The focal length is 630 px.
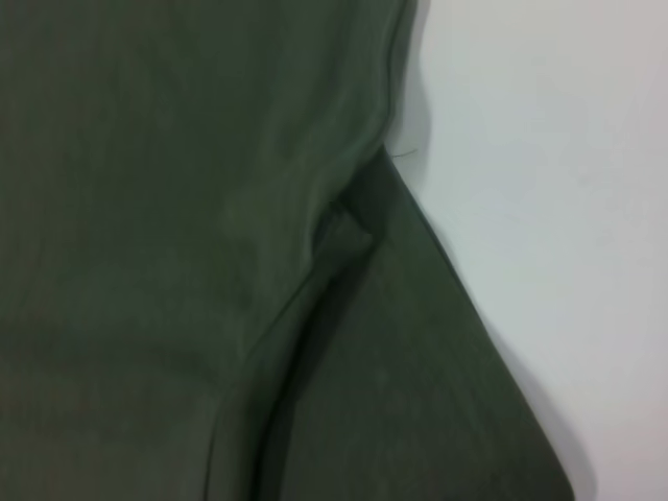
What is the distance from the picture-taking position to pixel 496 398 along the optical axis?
0.682ft

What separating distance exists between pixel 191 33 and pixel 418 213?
0.136 metres

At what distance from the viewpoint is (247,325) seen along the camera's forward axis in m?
0.230

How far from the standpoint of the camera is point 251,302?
23.3cm

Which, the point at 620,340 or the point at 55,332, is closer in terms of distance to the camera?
the point at 620,340

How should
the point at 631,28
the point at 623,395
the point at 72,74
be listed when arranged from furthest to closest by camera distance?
1. the point at 72,74
2. the point at 631,28
3. the point at 623,395

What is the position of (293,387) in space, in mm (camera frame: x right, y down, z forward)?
(-16, 47, 223)

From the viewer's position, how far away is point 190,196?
0.256 m

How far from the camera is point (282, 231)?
0.236 m

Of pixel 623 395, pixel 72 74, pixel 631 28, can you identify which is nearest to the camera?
pixel 623 395

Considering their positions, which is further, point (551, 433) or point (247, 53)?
point (247, 53)

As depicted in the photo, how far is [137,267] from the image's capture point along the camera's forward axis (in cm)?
25.0

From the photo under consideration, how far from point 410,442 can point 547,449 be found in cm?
4.3

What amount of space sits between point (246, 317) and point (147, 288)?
44 millimetres

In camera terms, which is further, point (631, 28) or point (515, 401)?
point (631, 28)

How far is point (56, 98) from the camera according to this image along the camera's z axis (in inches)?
11.33

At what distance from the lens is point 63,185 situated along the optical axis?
27.1cm

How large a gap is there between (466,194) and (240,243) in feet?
0.286

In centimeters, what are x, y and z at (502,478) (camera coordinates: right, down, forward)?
(5.1, 7.1, 19.9)

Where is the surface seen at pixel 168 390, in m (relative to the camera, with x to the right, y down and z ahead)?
(-0.062, 0.050, 0.230)

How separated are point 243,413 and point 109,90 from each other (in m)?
0.159

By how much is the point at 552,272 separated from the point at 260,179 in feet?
0.379

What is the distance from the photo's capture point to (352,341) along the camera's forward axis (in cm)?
22.3
